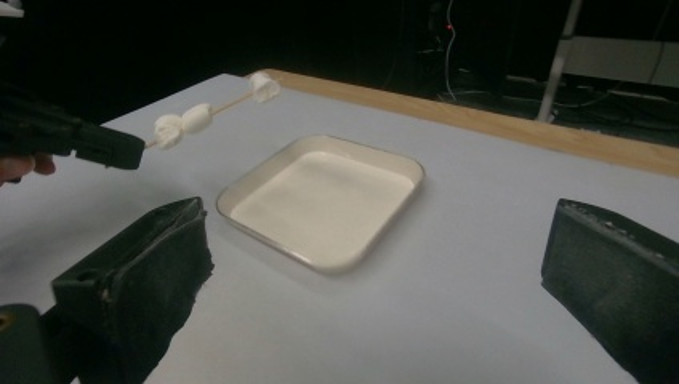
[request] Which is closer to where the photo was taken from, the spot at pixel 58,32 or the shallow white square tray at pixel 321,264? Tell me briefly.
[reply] I'd say the shallow white square tray at pixel 321,264.
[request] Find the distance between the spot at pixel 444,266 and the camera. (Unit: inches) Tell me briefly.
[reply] Roughly 9.8 inches.
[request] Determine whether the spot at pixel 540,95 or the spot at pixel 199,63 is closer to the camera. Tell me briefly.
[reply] Closer: the spot at pixel 199,63
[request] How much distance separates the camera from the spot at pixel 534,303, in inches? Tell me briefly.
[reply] Around 8.7 inches.
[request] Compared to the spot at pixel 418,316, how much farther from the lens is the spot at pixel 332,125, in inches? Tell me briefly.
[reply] Looks like 8.6 inches.
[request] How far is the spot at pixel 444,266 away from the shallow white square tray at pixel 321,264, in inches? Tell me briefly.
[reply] My estimate is 3.5 inches.
